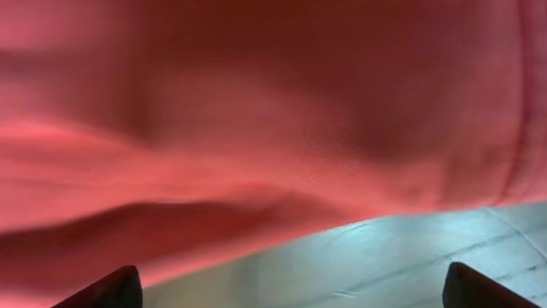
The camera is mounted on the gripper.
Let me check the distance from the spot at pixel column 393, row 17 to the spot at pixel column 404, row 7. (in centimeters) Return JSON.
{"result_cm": 0.4}

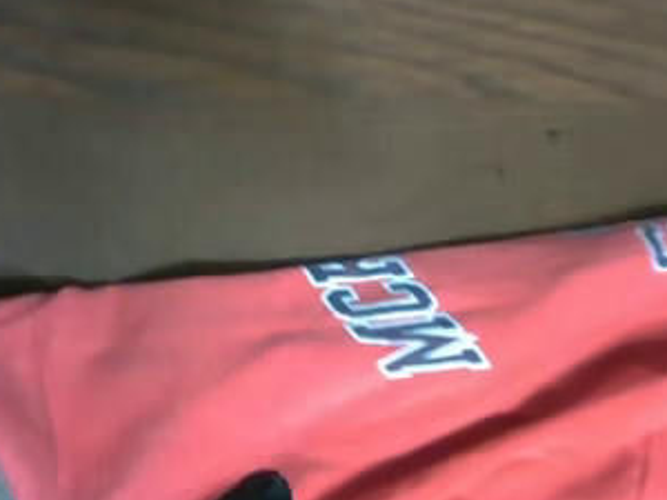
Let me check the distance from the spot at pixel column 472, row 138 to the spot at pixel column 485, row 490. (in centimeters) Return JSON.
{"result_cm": 16.6}

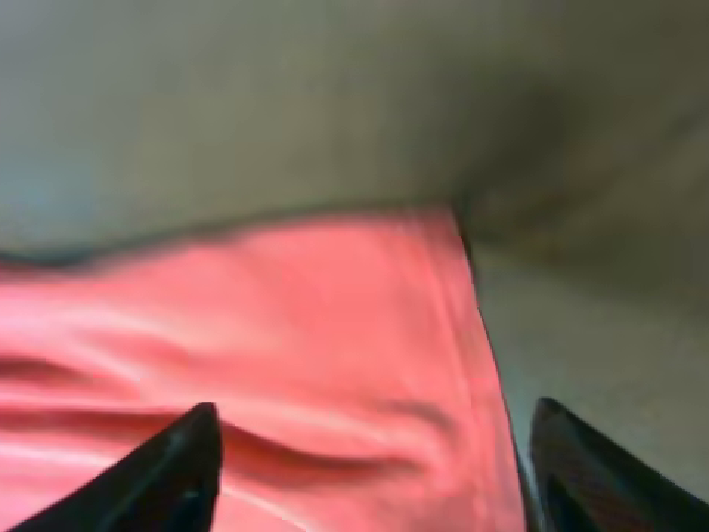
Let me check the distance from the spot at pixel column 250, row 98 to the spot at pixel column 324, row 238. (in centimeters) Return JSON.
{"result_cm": 8.6}

